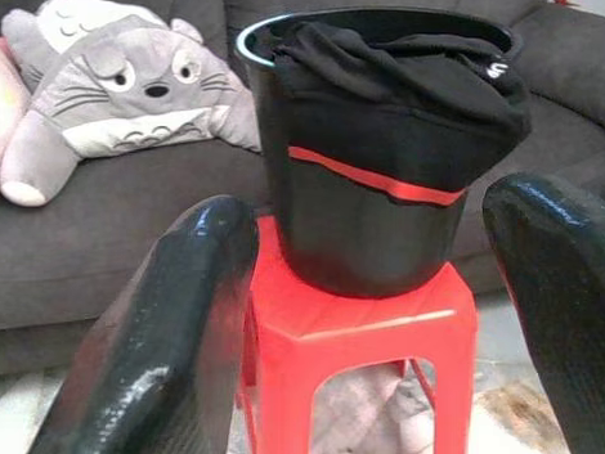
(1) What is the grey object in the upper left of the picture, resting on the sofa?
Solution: A plush toy with a face
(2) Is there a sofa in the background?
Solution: Yes, a dark grey sofa is in the background.
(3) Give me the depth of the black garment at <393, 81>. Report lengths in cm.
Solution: 43.7cm
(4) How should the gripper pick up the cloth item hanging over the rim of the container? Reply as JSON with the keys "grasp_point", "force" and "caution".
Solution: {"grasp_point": "a loose fold near the rim", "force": "gentle but firm enough that the fabric does not slip", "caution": "lift straight up and avoid pinching the rim, so the container does not tip"}
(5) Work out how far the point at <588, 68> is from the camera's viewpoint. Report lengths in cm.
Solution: 107.3cm
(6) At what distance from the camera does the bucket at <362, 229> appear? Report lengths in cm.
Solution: 54.3cm
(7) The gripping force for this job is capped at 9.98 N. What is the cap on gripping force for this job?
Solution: 9.98 N
